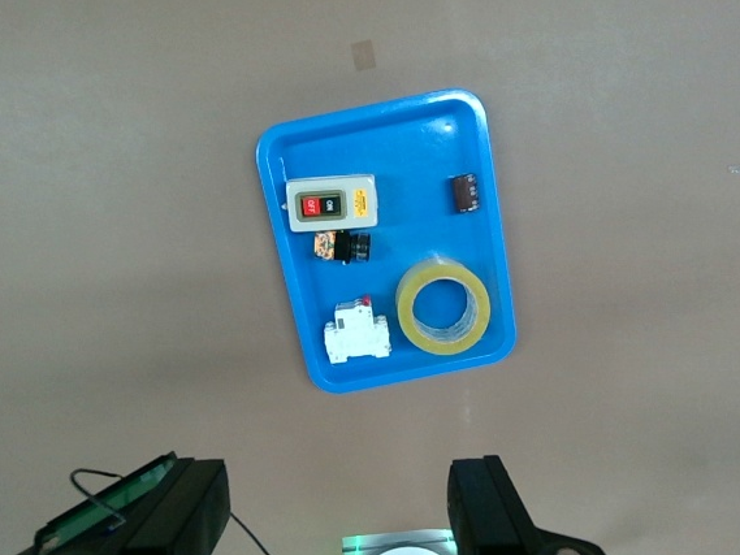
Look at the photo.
1. Tell me by how much the spot at pixel [455, 329] is farther from the camera than the spot at pixel [154, 508]. Use millimeters. Tell me briefly.
It's 500 mm deeper.
2. Would you say the blue tray at [314, 320] lies more than 1000 mm from where the camera is?
nope
3. The spot at pixel [455, 79] is less than 250 mm from camera, true?
nope
4. how far apart the spot at pixel [345, 99] and the spot at pixel [455, 329]
Use millimeters. Tell me briefly.
Roughly 304 mm.
